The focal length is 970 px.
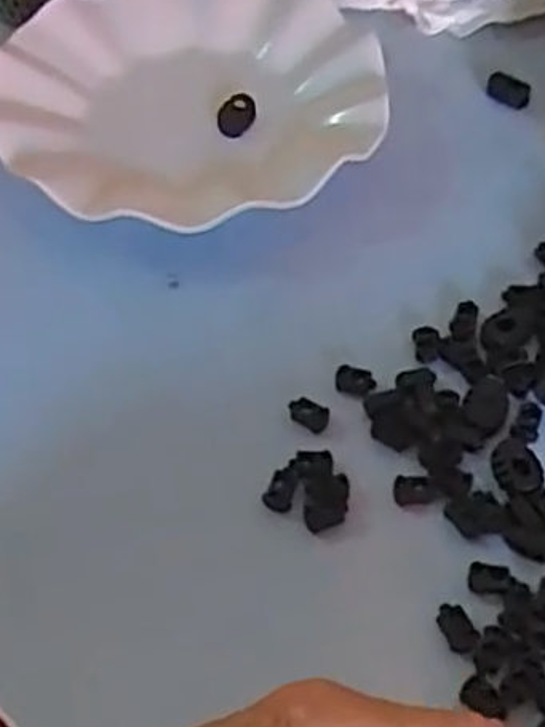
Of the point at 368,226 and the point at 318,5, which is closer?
the point at 368,226

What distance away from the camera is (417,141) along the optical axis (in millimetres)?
447

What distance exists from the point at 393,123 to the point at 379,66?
34mm

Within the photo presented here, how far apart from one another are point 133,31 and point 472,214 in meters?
0.208

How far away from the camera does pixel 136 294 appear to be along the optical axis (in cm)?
40.5

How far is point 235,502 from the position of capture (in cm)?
35.3

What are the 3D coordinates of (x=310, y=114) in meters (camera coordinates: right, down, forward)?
(0.018, -0.117, 0.456)

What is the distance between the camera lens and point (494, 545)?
32.8cm

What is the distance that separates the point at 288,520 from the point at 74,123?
9.29 inches

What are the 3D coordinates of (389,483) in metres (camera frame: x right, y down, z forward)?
(0.042, 0.043, 0.348)

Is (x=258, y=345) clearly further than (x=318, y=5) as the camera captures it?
No

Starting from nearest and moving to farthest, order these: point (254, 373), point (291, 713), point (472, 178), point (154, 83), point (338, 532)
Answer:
point (291, 713)
point (338, 532)
point (254, 373)
point (472, 178)
point (154, 83)

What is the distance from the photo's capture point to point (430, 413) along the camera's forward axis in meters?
0.359

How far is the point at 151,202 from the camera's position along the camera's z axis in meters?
0.435

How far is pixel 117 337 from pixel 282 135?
0.421 ft

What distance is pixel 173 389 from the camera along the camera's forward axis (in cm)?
38.6

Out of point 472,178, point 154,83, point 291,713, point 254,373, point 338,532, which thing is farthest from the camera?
point 154,83

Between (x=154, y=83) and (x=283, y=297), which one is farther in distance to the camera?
(x=154, y=83)

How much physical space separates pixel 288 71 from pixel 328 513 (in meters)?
0.238

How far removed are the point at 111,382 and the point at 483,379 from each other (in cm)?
14.7

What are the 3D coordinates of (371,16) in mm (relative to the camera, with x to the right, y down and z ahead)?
(53, -183, 510)

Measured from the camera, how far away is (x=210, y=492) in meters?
0.358

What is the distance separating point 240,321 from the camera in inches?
15.75
